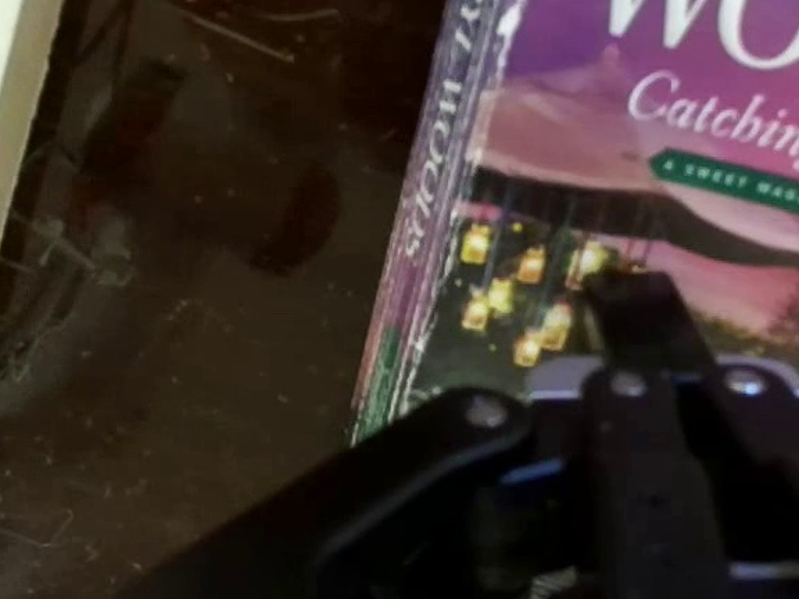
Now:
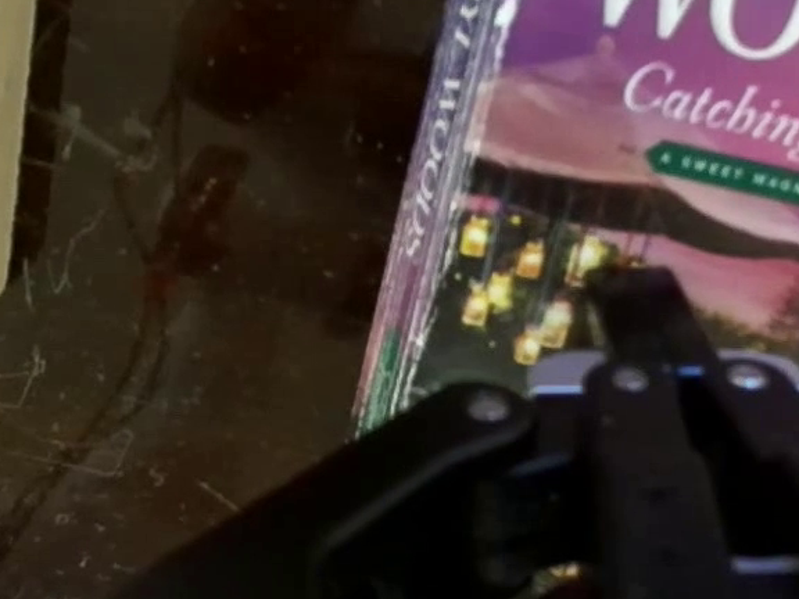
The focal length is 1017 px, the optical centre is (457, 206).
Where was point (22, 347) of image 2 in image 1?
out of view
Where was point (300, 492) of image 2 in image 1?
on the gripper
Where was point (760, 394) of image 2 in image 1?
on the gripper
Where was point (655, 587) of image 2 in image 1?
on the gripper
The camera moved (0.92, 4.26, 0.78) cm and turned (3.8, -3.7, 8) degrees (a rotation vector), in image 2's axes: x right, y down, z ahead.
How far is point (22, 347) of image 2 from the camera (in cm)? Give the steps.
Same point in image 1: out of view, so can't triangulate
Depth ≈ 20.2 cm
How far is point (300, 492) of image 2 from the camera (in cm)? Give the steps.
Same point in image 1: it moves with the camera, so can't triangulate
Depth ≈ 10.4 cm
